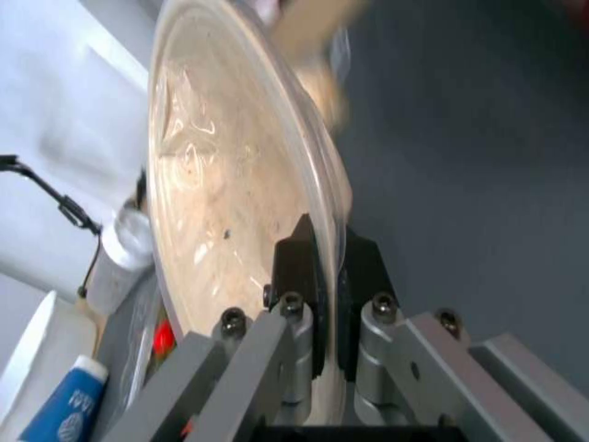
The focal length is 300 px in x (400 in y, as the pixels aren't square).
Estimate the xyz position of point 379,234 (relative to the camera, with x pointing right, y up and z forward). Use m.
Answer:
(0.062, -0.009, 0.221)

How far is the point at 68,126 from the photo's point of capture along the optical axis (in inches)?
30.04

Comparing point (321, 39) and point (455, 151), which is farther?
point (321, 39)

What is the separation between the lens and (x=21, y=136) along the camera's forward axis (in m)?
0.777

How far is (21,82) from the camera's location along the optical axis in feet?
2.269

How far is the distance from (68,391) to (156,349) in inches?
8.19

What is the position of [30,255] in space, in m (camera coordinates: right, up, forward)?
(-0.970, -0.101, 1.078)

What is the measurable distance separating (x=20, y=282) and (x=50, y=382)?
0.807 meters

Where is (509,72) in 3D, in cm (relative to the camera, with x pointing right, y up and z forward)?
(14.4, 7.4, 19.8)

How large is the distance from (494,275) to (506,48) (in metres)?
0.129

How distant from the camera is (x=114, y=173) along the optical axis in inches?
33.74

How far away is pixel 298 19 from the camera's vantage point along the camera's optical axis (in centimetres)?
51.6

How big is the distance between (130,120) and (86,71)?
0.112 metres

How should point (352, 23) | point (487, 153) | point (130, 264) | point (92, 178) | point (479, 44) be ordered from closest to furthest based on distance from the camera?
1. point (487, 153)
2. point (479, 44)
3. point (352, 23)
4. point (130, 264)
5. point (92, 178)

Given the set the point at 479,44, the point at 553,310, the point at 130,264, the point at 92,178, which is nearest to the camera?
the point at 553,310

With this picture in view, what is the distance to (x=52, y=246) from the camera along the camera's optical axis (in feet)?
3.429

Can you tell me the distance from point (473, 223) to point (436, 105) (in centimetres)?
8.7

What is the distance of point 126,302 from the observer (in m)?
0.560

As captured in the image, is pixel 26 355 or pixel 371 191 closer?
pixel 371 191

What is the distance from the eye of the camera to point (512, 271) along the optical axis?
15.3cm

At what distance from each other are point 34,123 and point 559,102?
3.338 ft

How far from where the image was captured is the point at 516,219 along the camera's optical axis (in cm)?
16.1
